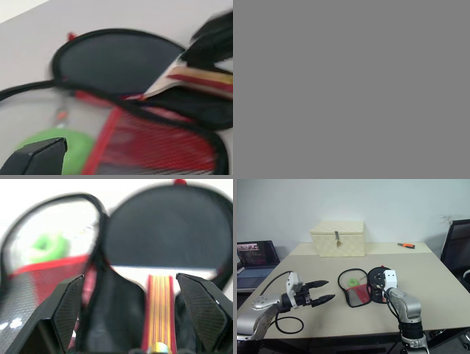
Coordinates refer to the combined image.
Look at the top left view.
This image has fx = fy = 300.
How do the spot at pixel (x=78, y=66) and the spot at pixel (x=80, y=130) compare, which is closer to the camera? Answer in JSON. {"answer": "spot at pixel (x=80, y=130)"}
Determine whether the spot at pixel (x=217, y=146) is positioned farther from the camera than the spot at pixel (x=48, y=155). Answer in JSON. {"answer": true}
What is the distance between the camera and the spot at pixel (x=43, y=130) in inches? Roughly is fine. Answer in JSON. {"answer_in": 12}
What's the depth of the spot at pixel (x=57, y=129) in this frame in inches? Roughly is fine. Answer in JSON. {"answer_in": 12}
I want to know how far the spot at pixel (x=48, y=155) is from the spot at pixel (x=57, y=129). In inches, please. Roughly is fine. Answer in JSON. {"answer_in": 9}
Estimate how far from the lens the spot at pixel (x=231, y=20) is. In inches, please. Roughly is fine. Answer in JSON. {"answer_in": 10}
